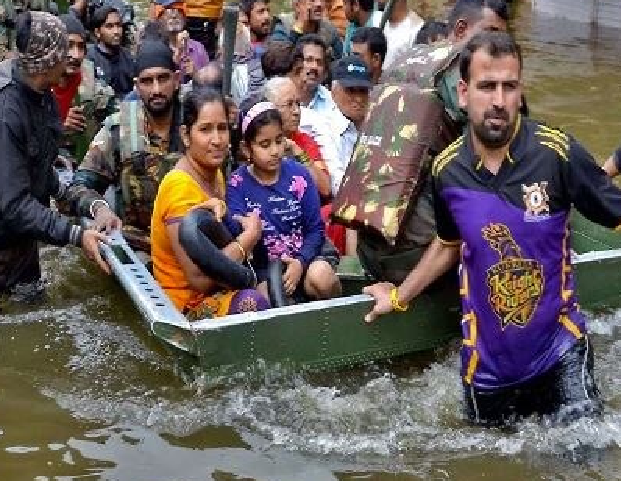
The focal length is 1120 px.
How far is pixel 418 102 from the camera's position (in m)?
4.57

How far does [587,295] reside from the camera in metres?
5.25

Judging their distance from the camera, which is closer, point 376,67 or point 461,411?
point 461,411

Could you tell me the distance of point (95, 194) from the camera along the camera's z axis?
603cm

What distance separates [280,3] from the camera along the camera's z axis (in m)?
21.7

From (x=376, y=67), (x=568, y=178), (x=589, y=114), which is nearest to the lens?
(x=568, y=178)

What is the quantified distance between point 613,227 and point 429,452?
1236mm

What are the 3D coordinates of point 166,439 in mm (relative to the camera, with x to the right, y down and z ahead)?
(-621, 855, 4906)

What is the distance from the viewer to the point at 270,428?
15.9 feet

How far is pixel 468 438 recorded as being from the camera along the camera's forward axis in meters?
4.60

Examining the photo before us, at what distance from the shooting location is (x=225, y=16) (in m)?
6.83

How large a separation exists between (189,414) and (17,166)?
140 centimetres

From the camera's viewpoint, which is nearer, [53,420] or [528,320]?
[528,320]

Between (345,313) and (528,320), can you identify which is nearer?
(528,320)

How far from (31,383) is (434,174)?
8.18ft

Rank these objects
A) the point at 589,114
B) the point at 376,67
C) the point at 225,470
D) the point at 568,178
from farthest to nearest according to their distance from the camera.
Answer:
1. the point at 589,114
2. the point at 376,67
3. the point at 225,470
4. the point at 568,178

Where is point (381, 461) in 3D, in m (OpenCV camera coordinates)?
(0.29, 0.90, 4.60)

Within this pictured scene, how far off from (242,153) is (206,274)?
0.98 metres

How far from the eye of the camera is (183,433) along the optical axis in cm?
493

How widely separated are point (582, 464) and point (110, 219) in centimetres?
255

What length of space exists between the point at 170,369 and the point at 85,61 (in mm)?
2822

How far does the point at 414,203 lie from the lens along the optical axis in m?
4.67

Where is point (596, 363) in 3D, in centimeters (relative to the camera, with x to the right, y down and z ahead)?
(137, 58, 533)
